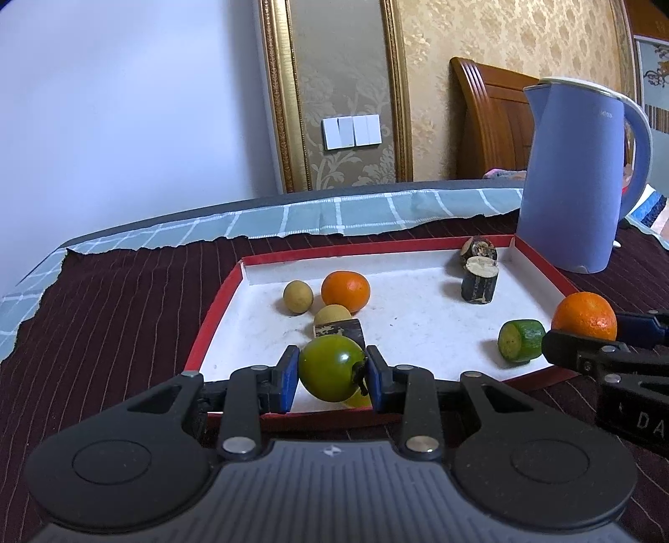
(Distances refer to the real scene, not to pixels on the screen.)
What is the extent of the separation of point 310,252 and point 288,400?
22.9 centimetres

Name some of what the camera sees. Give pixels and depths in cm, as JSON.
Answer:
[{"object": "red tray", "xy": [217, 301], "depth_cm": 26.2}, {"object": "green tomato", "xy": [330, 368], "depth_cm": 13.5}]

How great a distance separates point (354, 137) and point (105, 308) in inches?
29.72

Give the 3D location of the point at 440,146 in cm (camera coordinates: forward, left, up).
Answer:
(99.0, -38.6, 46.5)

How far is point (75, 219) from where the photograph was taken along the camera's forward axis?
73.0 cm

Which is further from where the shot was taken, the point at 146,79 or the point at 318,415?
the point at 146,79

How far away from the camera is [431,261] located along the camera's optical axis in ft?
1.085

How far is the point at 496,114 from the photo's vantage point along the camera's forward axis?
888 mm

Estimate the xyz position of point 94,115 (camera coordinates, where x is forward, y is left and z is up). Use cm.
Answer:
(62.2, 69.0, 47.4)

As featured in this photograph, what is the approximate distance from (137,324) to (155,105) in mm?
724

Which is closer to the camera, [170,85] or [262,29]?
[262,29]

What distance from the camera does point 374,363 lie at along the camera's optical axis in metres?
0.124

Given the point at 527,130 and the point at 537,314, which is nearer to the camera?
the point at 537,314

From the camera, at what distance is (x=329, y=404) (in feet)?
0.667

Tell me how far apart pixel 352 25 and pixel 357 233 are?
2.267 feet

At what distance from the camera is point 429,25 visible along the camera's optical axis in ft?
2.494

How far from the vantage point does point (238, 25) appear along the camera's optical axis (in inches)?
25.11

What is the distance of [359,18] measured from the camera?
0.663m
